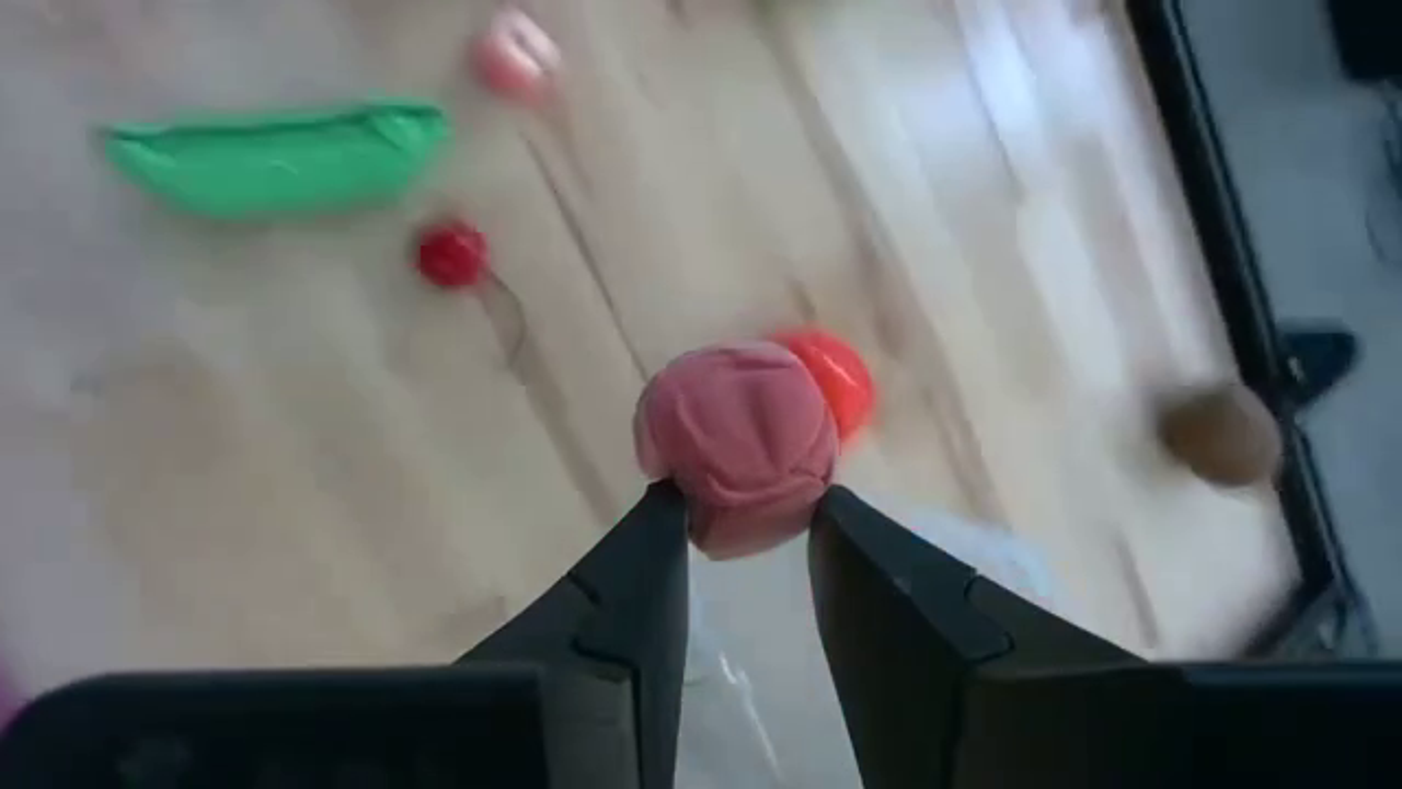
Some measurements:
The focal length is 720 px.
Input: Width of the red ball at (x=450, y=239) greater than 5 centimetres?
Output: no
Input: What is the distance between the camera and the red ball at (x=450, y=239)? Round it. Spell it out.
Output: twenty-five centimetres
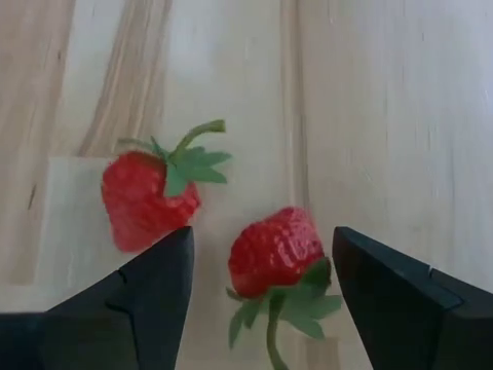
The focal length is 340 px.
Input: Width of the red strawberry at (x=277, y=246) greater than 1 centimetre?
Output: yes
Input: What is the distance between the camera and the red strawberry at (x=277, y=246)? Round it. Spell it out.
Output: eleven centimetres
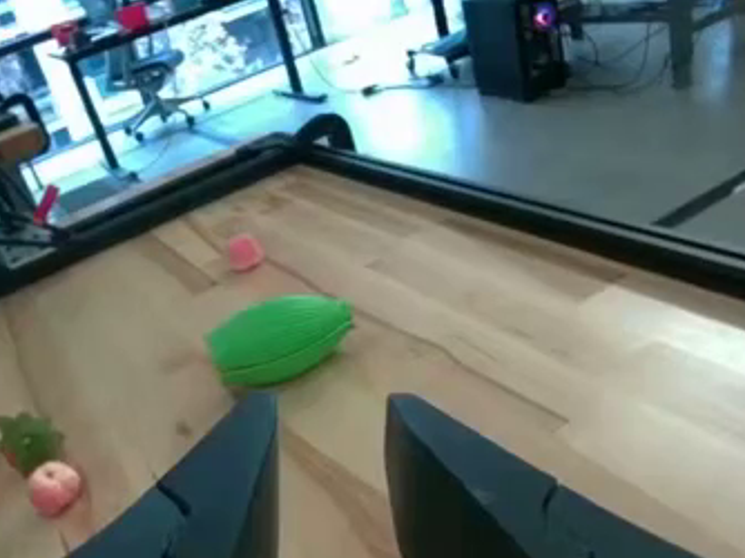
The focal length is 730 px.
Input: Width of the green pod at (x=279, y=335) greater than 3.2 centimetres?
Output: yes
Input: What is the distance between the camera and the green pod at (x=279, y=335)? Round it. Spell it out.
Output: forty-three centimetres
